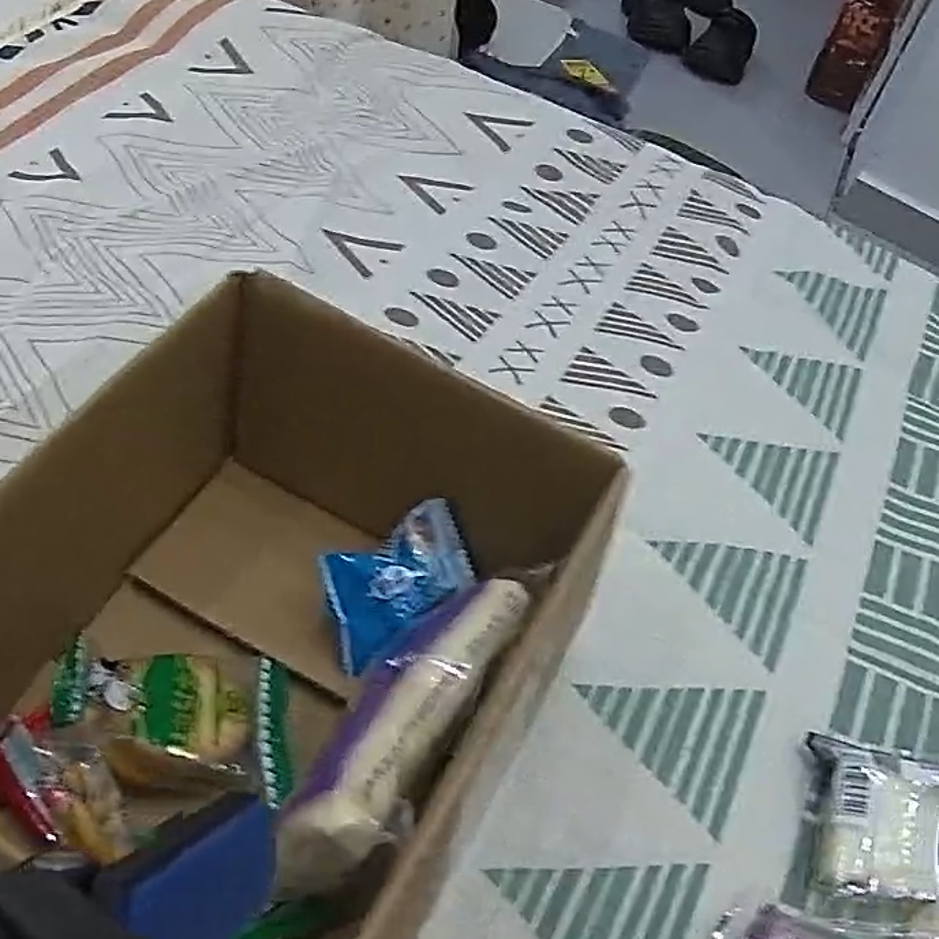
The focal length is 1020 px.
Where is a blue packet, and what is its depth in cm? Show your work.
Position in the image: (392, 584)
Edges: (332, 621), (466, 550)
Span in pixels = sqrt((466 - 332)^2 + (621 - 550)^2) = 152 px
True span ≈ 5.2 cm
Distance = focal length * true span / span in pixels = 1020 * 5.2 / 152 = 34.9 cm
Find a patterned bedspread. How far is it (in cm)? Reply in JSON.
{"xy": [758, 414], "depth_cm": 51.2}
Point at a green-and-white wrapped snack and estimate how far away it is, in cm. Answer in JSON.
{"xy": [184, 714], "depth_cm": 29.0}
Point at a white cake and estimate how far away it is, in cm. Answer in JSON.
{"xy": [874, 823], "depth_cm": 35.4}
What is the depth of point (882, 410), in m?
0.54
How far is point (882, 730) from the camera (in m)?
0.41
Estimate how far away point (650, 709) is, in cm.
38.2
